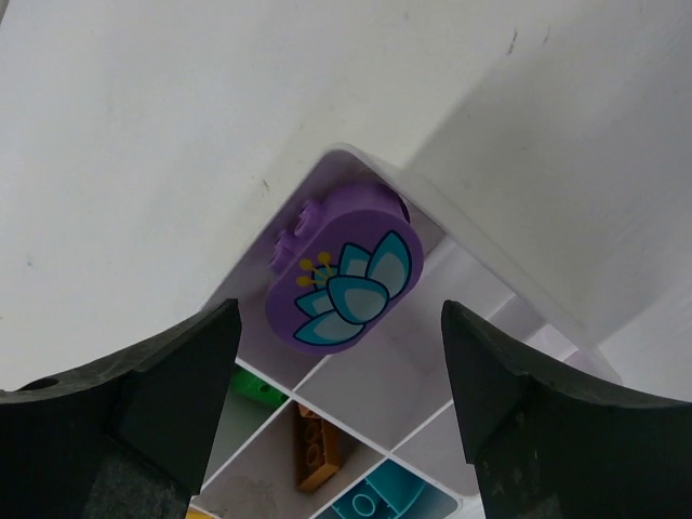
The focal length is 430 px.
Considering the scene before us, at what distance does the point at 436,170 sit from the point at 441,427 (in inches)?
5.75

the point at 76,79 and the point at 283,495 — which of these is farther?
the point at 76,79

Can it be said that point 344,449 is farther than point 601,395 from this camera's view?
Yes

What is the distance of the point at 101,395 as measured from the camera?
2.79 inches

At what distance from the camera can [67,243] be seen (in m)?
0.379

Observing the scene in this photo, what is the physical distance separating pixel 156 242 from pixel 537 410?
33.5cm

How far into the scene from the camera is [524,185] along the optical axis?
0.796ft

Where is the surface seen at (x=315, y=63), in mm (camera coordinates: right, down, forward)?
(-26, -126, 275)

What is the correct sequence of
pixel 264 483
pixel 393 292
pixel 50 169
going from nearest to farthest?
pixel 393 292 < pixel 264 483 < pixel 50 169

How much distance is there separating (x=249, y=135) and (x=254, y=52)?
5.6cm

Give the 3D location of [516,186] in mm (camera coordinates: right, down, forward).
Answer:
(93, -40, 244)

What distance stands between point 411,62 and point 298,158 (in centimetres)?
9.4

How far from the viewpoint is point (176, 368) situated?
10.0cm

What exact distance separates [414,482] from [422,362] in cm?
7.3

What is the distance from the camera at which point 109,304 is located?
0.372 m

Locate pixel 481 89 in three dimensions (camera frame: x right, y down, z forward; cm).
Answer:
(7.3, -9.6, 24.3)

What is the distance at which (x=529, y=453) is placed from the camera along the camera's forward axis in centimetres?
7.5

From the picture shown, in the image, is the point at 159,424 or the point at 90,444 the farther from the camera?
the point at 159,424

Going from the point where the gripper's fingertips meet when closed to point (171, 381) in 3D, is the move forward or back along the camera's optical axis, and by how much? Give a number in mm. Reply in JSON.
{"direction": "back", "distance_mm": 53}

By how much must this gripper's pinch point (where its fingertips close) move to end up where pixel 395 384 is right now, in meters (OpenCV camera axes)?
(0.028, 0.052, 0.087)

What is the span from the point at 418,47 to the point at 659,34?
0.122 m

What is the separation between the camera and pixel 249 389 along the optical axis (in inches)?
10.31

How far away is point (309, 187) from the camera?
0.481ft

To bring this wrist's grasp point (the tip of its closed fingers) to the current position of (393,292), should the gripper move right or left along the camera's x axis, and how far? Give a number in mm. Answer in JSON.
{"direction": "right", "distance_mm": 19}

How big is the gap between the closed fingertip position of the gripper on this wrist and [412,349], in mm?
141

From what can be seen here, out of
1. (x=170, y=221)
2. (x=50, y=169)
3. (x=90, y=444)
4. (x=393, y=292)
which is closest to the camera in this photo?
(x=90, y=444)

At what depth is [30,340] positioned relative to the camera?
0.417 m
